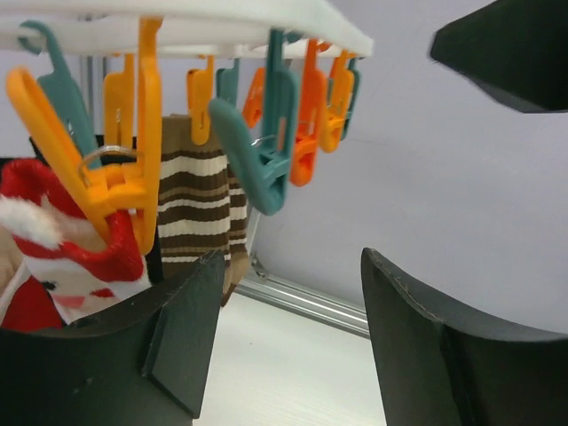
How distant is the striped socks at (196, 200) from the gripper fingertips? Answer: 18.3 centimeters
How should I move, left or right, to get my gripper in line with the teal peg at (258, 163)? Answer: Left
